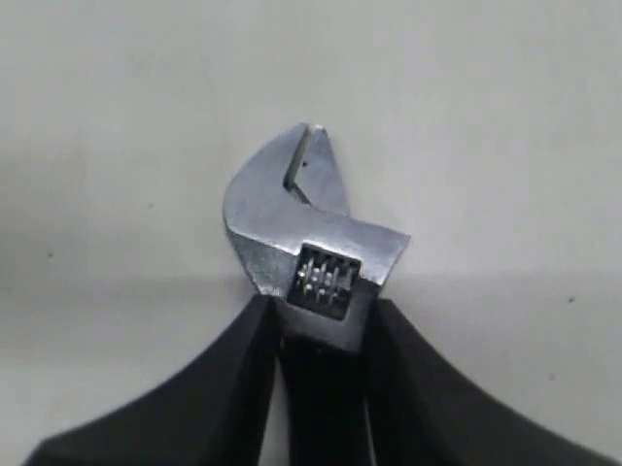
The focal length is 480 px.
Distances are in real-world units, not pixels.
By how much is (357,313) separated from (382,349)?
0.84 inches

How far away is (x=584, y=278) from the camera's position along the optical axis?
13.1 centimetres

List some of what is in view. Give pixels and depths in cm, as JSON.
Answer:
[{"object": "adjustable wrench", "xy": [311, 234], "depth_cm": 12.2}]

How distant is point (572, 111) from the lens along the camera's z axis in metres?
0.14

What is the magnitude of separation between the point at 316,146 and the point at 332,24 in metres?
0.04

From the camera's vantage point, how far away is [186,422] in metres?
0.06

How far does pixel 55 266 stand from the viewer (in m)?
0.14

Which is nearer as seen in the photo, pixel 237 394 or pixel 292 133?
pixel 237 394

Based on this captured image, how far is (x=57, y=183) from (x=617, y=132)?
163 millimetres

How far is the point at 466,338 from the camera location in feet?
0.43

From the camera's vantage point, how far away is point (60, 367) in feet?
0.44

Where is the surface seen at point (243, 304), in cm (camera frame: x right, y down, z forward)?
(-1.9, 2.5, 13.4)

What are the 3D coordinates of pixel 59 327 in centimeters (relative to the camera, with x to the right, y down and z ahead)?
(-7.0, 3.2, 13.6)

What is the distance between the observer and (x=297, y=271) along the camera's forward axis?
12.0cm

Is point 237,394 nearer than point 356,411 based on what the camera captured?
Yes

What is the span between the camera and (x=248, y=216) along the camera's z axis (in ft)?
0.41

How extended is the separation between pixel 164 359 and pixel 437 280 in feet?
0.26
